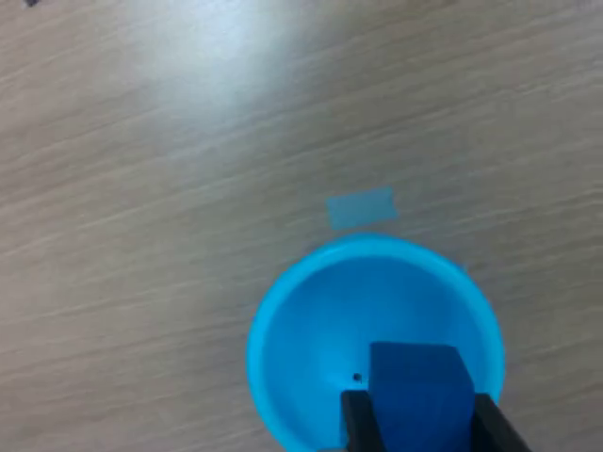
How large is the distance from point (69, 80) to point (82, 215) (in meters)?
0.069

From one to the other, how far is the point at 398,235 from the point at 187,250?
0.109 m

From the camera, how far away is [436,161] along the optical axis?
0.934 feet

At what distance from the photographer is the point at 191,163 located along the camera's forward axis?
0.295 m

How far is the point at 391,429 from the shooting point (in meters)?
0.145

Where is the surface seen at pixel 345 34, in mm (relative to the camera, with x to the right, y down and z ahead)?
(22, -93, 279)

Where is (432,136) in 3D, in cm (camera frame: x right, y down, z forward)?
(6.5, -4.5, 28.3)

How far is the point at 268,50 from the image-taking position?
28.3 cm

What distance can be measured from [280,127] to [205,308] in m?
0.103

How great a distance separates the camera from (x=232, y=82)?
28.7cm

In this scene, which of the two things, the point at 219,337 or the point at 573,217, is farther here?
the point at 219,337

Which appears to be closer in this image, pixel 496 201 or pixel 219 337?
pixel 496 201

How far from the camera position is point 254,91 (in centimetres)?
28.6

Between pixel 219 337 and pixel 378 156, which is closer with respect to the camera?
pixel 378 156

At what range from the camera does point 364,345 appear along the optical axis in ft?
0.967

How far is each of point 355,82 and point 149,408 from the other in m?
0.205

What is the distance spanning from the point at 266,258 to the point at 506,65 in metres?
0.150

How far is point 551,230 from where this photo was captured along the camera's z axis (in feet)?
0.936

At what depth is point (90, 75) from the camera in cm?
29.2

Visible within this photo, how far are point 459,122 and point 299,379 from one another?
0.145 meters

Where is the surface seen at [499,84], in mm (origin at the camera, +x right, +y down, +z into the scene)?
(95, -69, 277)
